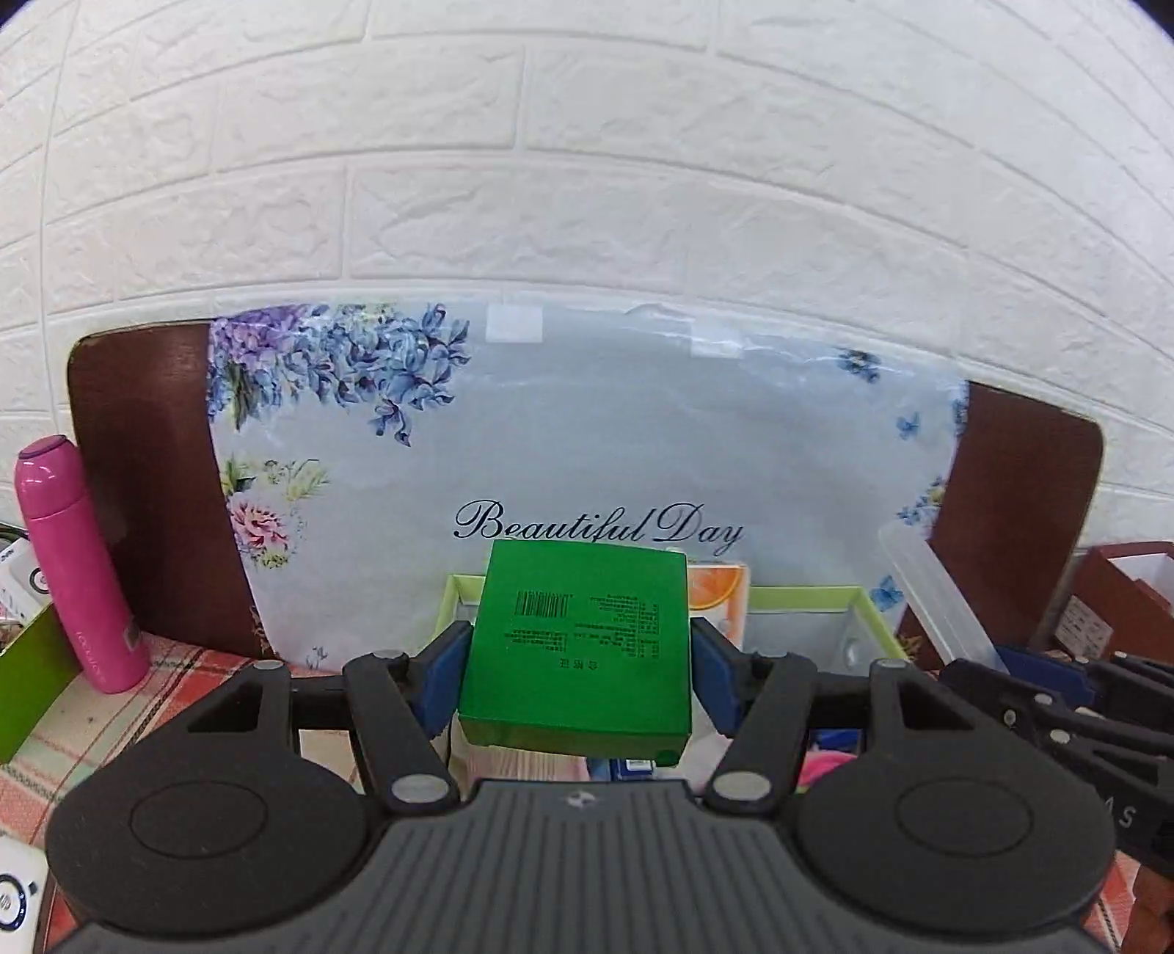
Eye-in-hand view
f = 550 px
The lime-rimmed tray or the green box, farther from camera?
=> the lime-rimmed tray
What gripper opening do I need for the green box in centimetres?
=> approximately 5.7cm
